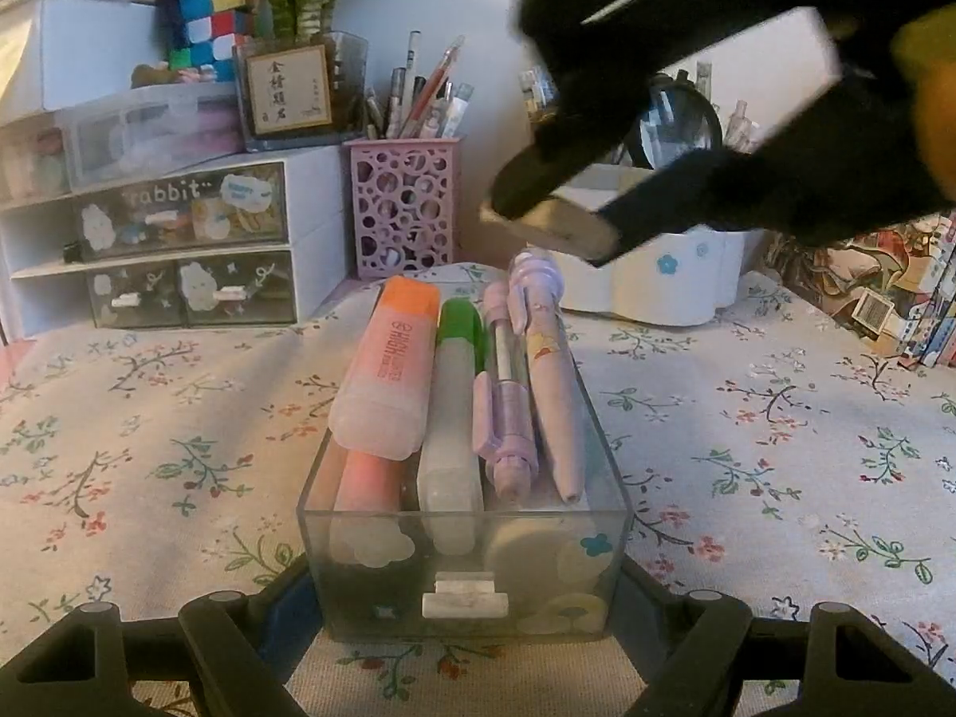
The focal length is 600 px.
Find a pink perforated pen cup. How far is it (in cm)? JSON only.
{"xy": [403, 206], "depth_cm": 37.7}
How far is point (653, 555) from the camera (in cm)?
17.1
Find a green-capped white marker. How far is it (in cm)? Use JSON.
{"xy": [455, 406], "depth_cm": 15.4}
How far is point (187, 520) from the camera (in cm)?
18.0
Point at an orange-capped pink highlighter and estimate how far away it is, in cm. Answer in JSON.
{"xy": [383, 374], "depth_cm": 15.3}
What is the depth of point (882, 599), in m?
0.145
